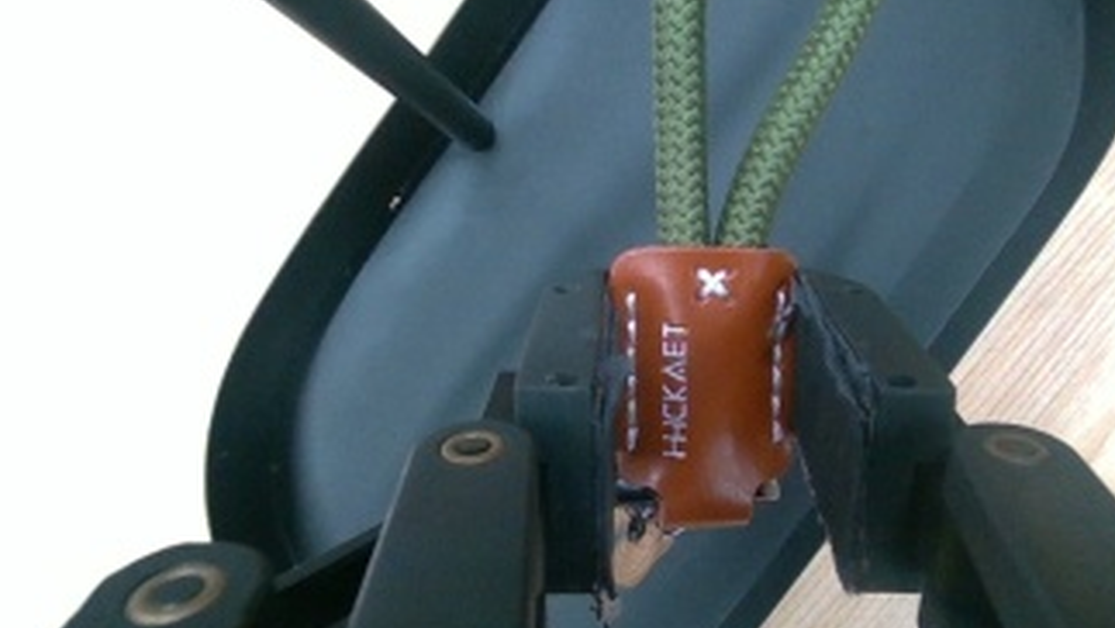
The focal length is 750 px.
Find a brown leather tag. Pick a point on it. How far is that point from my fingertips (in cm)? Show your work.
Where the fingertips would meet: at (689, 313), depth ≈ 10.8 cm
Brown leather tag: at (702, 298), depth ≈ 9.9 cm
Forward = object depth − fingertip depth = 9.9 − 10.8 = -0.9 cm
Right of the fingertips ≈ 0.1 cm
Down from the fingertips ≈ -0.2 cm
Distance = √(forward² + right² + down²) = √((-0.9)² + 0.1² + (-0.2)²) = 0.9 cm
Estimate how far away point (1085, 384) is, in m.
0.203
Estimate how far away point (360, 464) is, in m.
0.226
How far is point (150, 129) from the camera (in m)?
0.231
